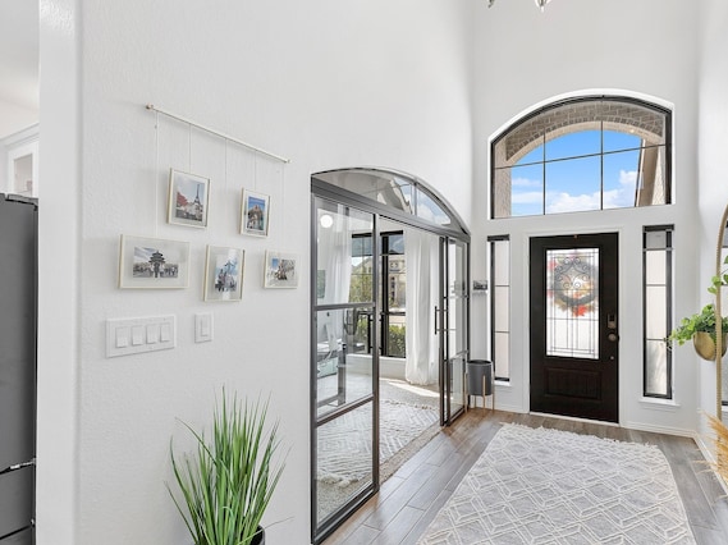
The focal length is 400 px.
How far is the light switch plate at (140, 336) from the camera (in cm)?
146.1
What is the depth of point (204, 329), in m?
1.704
